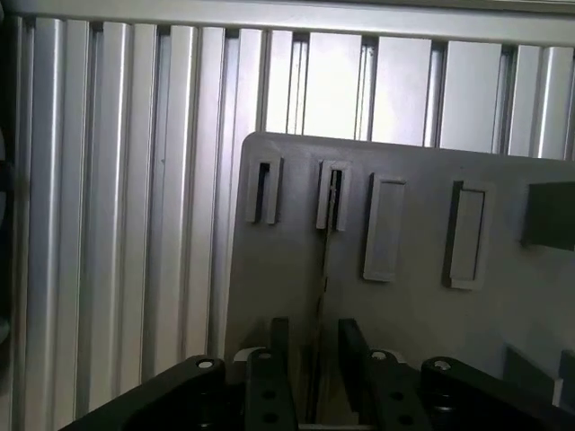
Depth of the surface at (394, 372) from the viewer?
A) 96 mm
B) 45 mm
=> A
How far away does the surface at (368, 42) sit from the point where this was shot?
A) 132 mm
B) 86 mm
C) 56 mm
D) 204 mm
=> D
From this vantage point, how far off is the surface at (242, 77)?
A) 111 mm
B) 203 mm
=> B
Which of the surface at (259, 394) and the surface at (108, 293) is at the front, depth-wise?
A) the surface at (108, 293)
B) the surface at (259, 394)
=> B
